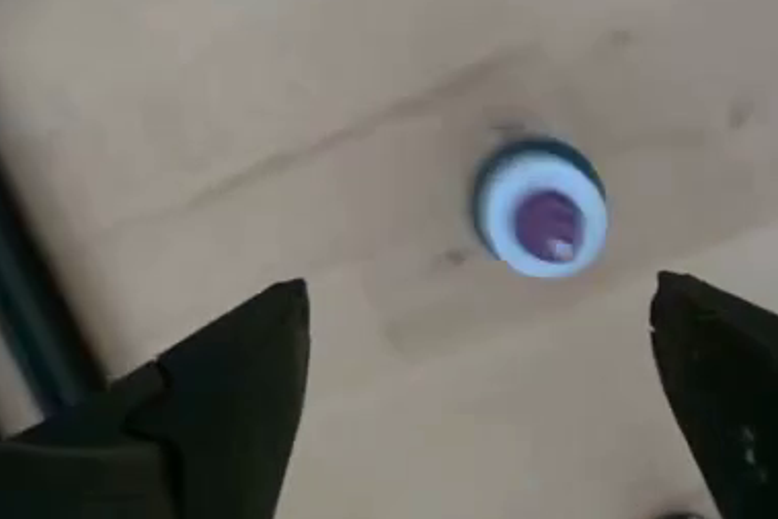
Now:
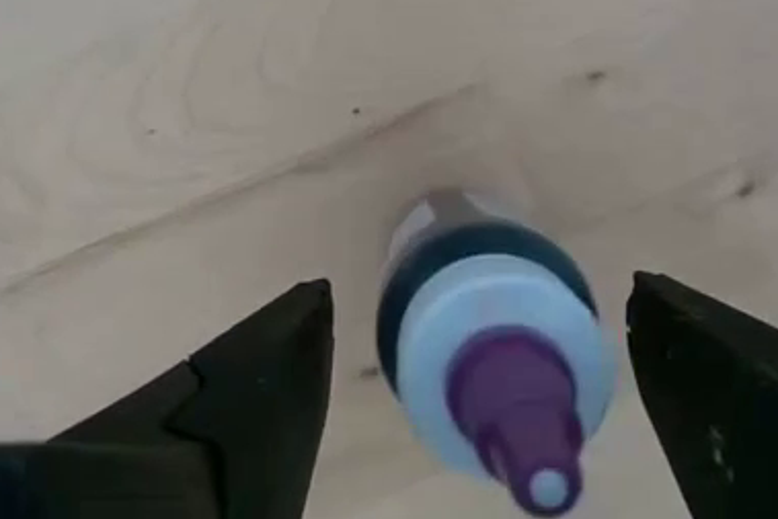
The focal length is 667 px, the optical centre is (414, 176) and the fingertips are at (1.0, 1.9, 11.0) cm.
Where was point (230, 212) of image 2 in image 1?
[347, 146]
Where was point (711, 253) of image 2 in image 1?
[707, 169]
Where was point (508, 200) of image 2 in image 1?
[553, 131]
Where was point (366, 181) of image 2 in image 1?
[447, 121]
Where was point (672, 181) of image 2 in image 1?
[678, 115]
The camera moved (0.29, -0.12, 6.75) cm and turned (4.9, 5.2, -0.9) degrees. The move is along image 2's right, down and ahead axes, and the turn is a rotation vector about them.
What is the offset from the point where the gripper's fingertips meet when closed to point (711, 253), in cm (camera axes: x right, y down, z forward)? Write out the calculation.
Same point in image 1: (707, 169)
Lens distortion: small
With the camera's turn undone = (707, 169) rotated by (-4.9, -5.2, 0.9) degrees = (638, 229)
Disparity in x = 638 - 711 = -73 px
Pixels from centre = 638 - 414 = 224 px
Depth = (focal length · move right - pixels from centre · move ahead) / disparity = (667 · 0.29 - 224 · 6.75) / (-73) = (193.43 - 1512) / (-73) = -1318.57 / (-73) = 18.1 cm
Right of the camera = (x - centre x) · depth / focal length = (711 - 414) · 18.1 / 667 = 8.1 cm
Down from the camera = (y - centre y) · depth / focal length = (253 - 176) · 18.1 / 667 = 2.1 cm
From the fingertips = (right, down, depth) - fingertips = (8.1, 2.1, 18.1) - (1.0, 1.9, 11.0) = (7.1, 0.2, 7.1) cm
Between the fingers? no
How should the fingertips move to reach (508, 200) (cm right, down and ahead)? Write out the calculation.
Same point in image 1: (553, 131)
Lens distortion: small, but the point shifts too little to triangulate reliably
Depth ≈ 18.0 cm
Right of the camera = (x - centre x) · depth / focal length = (508 - 414) · 18.0 / 667 = 2.5 cm
Down from the camera = (y - centre y) · depth / focal length = (200 - 176) · 18.0 / 667 = 0.6 cm
From the fingertips = (right, down, depth) - fingertips = (2.5, 0.6, 18.0) - (1.0, 1.9, 11.0) = (1.5, -1.3, 7.0) cm
Between the fingers? no
